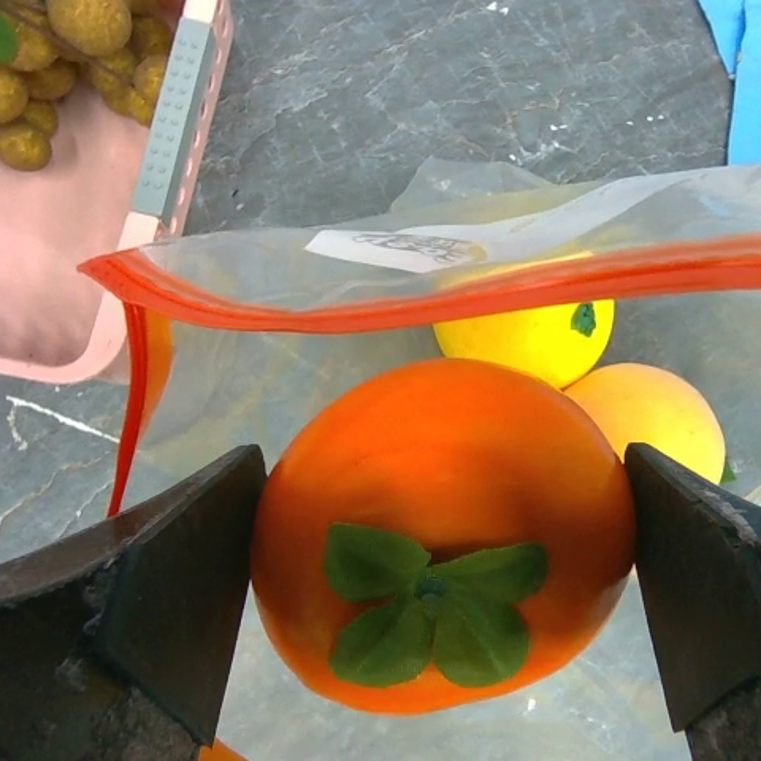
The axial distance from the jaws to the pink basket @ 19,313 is 123 mm.
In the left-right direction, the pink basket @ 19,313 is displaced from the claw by 195 mm left.
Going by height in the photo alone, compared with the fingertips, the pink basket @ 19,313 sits higher.
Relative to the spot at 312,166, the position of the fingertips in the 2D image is lower.
